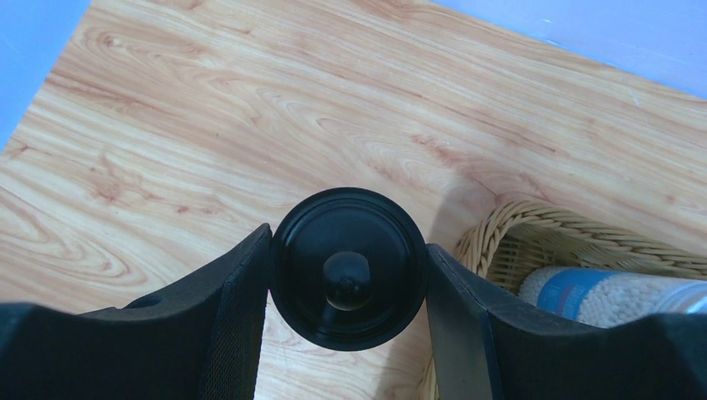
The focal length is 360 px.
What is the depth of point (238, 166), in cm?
31.3
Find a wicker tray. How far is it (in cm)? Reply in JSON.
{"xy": [534, 237], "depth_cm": 26.8}
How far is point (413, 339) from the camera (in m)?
0.286
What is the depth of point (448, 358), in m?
0.104
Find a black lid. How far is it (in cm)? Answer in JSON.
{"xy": [349, 302], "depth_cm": 10.8}
